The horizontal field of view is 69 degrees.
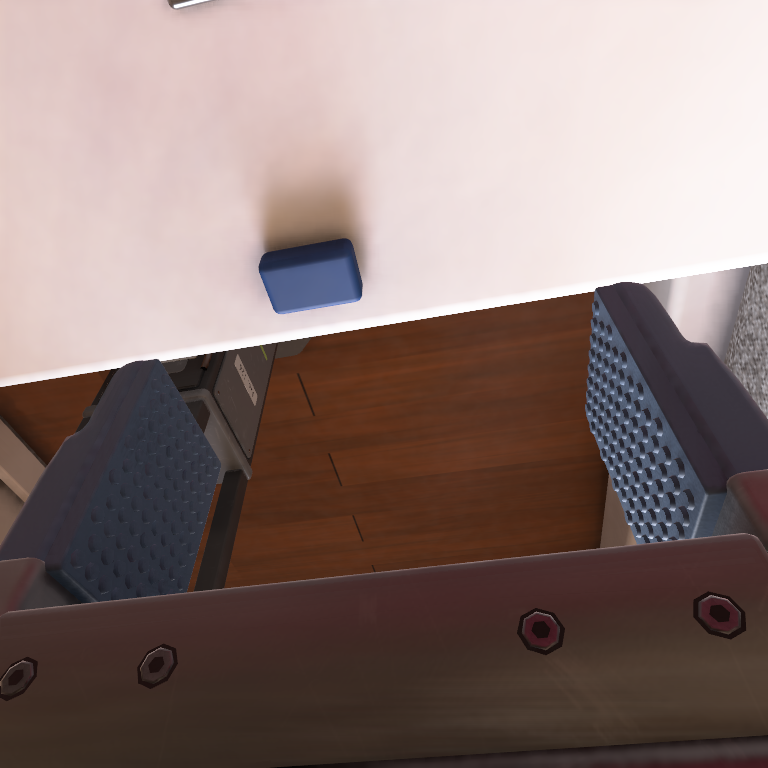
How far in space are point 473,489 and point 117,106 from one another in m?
1.472

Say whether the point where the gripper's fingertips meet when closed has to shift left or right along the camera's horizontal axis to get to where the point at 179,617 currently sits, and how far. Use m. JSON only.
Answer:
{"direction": "left", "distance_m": 0.025}

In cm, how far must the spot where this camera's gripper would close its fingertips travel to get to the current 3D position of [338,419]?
124.0

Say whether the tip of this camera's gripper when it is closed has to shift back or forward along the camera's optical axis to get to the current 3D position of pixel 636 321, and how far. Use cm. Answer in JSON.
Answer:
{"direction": "back", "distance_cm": 3.0}

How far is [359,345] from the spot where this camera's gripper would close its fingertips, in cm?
108.5

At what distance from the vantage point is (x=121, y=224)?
0.194 meters

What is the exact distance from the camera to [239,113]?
0.558ft

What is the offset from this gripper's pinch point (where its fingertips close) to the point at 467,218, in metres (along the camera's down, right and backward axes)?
(-0.058, 0.029, -0.062)

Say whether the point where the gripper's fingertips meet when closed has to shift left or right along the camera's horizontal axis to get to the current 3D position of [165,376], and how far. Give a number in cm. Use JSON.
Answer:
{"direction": "left", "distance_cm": 4.9}

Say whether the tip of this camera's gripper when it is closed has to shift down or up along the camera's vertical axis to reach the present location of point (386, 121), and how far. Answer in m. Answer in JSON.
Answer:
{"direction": "up", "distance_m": 0.082}

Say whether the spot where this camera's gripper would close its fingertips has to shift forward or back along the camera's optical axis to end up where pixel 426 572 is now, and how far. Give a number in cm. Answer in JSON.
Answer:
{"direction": "back", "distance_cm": 6.6}

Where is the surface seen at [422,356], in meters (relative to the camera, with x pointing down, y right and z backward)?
(-0.061, 0.086, -1.233)

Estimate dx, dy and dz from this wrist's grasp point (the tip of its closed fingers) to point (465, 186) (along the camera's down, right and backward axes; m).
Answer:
(-0.067, 0.028, -0.055)

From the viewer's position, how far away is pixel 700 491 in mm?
76

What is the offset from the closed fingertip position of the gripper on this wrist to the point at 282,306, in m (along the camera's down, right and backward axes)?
(-0.029, -0.037, -0.071)

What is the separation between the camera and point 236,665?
62mm

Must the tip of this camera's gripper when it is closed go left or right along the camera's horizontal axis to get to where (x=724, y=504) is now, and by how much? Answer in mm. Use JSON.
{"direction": "right", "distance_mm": 47}

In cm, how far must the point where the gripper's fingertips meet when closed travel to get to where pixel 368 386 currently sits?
116.1

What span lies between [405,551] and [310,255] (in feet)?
5.488

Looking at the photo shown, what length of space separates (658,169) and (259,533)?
5.448 feet
